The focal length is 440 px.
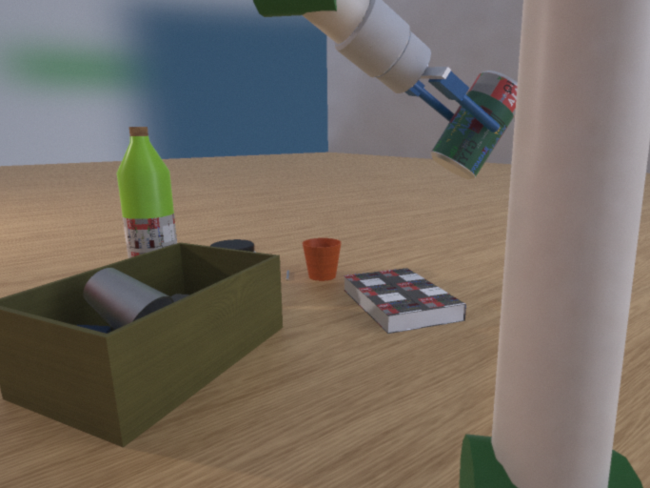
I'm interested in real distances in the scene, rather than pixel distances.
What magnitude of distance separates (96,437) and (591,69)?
0.52 meters

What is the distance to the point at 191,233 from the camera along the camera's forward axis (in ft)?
4.44

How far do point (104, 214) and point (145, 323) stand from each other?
1.40 m

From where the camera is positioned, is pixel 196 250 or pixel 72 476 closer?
pixel 72 476

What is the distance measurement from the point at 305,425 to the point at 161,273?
1.252ft

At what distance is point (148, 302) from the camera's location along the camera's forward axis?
1.718 feet

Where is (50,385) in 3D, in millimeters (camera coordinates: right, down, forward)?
(-291, 150, 477)

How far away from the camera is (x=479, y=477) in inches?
8.46

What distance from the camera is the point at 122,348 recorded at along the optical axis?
432 millimetres

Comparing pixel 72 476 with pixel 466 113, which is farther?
pixel 466 113

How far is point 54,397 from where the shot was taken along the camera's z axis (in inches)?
18.88

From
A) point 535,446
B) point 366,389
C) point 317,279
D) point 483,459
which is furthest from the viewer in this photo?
point 317,279

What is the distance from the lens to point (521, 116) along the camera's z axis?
196mm

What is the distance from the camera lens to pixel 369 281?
0.82 metres

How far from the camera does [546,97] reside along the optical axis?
182mm

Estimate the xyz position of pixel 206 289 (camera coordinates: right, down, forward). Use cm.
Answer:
(-14.3, 5.5, 53.5)

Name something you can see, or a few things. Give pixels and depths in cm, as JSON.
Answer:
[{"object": "can", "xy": [469, 132], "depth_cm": 53.1}, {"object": "cup", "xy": [122, 297], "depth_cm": 52.8}, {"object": "bottle", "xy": [146, 196], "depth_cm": 77.8}]

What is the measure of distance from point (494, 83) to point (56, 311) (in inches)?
24.22
